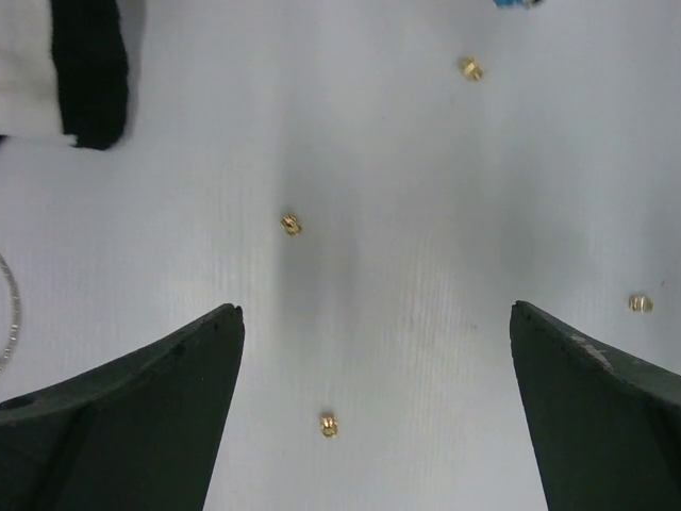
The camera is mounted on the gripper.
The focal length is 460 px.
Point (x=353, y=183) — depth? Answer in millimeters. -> 272 mm
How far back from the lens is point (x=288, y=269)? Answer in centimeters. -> 27.2 cm
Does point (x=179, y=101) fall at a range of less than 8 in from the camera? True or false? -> False
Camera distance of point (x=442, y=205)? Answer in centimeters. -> 27.6 cm
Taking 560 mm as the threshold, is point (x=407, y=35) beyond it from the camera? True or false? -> False
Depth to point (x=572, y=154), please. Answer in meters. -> 0.278 m
